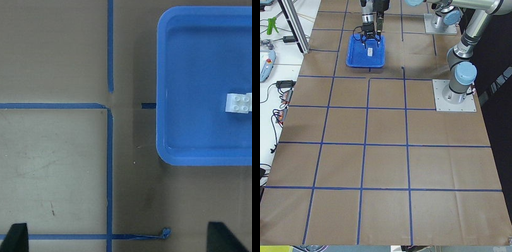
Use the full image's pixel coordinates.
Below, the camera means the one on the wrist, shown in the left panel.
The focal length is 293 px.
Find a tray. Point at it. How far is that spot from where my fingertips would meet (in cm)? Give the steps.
Where the fingertips would meet: at (119, 225), depth ≈ 16.0 cm
Tray: at (196, 55), depth ≈ 51.4 cm
Forward = object depth - fingertip depth = 51.4 - 16.0 = 35.4 cm
Right of the fingertips ≈ 16.2 cm
Down from the fingertips ≈ -17.1 cm
Straight-line distance = √(forward² + right² + down²) = √(35.4² + 16.2² + (-17.1)²) = 42.5 cm
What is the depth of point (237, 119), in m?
0.521
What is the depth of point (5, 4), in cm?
50.7
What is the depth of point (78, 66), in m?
0.514
